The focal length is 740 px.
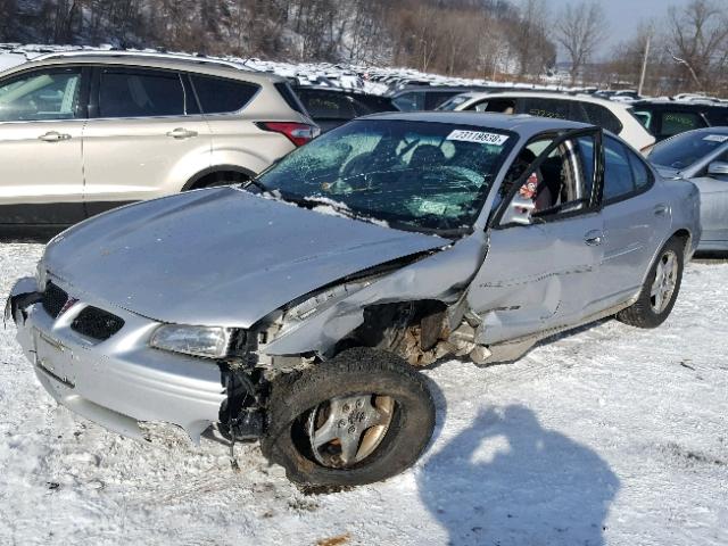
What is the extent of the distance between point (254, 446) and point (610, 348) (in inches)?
108

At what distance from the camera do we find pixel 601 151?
15.0 ft

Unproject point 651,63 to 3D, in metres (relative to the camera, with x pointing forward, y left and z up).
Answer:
(61.00, -23.57, 17.23)

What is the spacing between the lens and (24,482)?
304 cm

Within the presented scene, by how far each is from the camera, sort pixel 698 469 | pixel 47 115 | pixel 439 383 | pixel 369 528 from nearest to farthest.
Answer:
pixel 369 528, pixel 698 469, pixel 439 383, pixel 47 115

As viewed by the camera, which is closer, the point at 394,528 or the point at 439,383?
the point at 394,528

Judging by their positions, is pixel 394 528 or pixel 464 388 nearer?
pixel 394 528

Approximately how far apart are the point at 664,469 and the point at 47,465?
2.82 metres

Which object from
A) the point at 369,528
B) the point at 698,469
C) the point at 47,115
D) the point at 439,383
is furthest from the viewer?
the point at 47,115

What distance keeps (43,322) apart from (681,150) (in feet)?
23.4

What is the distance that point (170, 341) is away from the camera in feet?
9.34

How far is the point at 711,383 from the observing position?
15.1ft

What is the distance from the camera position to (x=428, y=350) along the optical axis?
3791 millimetres

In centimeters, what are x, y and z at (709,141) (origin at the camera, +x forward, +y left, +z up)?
(802, -373, 142)

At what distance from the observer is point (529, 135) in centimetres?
412

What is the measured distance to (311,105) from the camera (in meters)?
11.6

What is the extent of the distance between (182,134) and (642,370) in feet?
13.4

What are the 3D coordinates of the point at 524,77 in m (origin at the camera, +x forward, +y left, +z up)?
(79.62, -17.24, 20.90)

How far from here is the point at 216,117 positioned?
6473 millimetres

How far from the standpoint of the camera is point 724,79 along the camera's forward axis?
5284 cm

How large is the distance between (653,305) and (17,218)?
5014 mm

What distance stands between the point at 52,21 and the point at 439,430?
2648 inches

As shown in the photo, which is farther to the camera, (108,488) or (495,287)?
(495,287)
